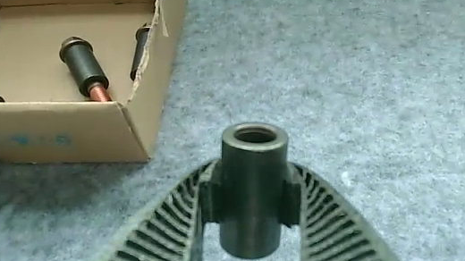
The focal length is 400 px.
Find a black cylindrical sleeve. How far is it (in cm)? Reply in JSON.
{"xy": [254, 219], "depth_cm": 10.8}
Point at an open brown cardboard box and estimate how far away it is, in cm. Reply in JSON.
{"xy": [61, 134], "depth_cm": 20.8}
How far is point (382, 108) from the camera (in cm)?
24.7
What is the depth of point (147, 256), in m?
0.083
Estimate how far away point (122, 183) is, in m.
0.221
